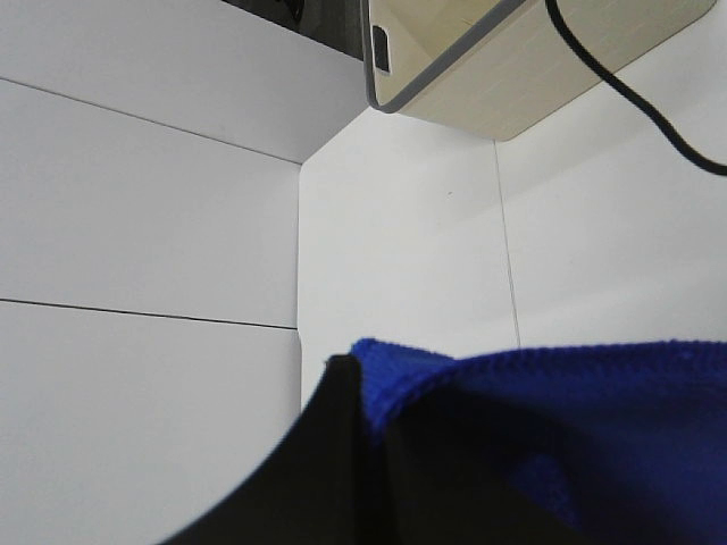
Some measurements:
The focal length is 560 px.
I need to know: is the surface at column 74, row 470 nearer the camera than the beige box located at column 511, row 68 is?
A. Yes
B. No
B
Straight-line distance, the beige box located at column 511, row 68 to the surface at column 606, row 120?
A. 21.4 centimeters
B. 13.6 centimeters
B
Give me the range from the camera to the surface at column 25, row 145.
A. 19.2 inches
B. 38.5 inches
B
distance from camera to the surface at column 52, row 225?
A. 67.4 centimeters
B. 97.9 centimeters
B
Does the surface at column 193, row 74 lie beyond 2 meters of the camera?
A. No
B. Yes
A
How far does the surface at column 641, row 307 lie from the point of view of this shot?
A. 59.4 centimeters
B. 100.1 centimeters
A
